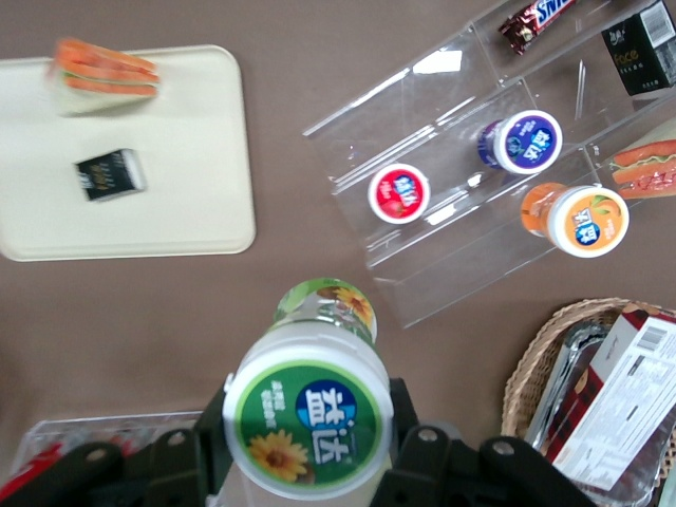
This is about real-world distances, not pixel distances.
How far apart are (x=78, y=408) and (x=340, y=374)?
0.704 meters

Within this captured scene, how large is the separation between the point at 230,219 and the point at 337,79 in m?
0.232

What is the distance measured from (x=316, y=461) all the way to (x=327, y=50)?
49.7cm

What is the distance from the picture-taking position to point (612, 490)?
515 mm

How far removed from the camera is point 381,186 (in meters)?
0.372

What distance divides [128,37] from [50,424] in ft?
1.965

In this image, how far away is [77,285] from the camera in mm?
596

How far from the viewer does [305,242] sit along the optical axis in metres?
0.562

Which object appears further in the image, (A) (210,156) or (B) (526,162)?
(A) (210,156)

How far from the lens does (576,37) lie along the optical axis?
48.4 cm

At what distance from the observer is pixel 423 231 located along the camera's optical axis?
0.548 metres

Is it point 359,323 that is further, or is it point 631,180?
point 631,180

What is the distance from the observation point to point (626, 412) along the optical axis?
472mm

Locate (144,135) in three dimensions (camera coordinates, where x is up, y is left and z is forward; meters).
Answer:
(0.159, 0.266, 0.542)

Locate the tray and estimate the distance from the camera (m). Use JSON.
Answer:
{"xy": [189, 138], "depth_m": 0.540}

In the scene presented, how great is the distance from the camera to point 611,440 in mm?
487

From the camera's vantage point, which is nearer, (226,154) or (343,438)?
(343,438)

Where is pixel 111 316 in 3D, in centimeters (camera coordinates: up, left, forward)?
(-9.3, 34.6, 60.4)
